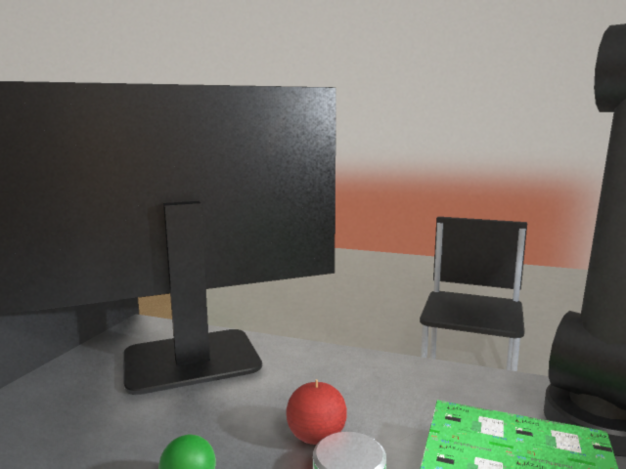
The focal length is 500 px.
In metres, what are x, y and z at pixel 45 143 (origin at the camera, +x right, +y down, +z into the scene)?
(-0.382, -0.131, 0.719)

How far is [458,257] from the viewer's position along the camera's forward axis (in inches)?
98.38

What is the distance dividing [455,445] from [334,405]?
15.0cm

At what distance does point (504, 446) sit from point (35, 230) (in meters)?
0.690

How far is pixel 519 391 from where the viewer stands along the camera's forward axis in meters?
0.770

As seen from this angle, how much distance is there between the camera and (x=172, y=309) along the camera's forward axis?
810mm

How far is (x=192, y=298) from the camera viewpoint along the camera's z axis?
0.818 meters

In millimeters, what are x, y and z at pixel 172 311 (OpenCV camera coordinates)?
(-227, 124, 813)

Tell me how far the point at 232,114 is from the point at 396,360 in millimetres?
498

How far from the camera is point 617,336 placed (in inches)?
24.48

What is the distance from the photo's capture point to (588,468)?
0.522 metres

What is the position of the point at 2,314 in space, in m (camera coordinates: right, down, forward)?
(-0.460, 0.118, 0.747)

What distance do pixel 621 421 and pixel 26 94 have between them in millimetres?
901

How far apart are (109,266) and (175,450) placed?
0.346 meters

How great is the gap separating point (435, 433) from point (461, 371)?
0.268m

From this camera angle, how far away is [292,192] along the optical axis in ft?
2.852

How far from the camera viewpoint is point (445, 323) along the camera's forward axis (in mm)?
2185

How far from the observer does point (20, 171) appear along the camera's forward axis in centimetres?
71.5
